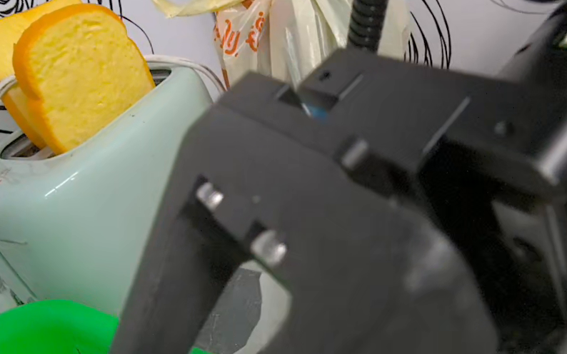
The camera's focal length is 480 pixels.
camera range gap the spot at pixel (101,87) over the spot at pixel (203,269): 13.5 inches.
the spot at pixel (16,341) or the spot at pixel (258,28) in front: The spot at pixel (16,341).
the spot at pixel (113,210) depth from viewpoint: 16.3 inches.
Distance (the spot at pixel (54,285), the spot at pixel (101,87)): 6.0 inches.
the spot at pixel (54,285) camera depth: 16.2 inches.
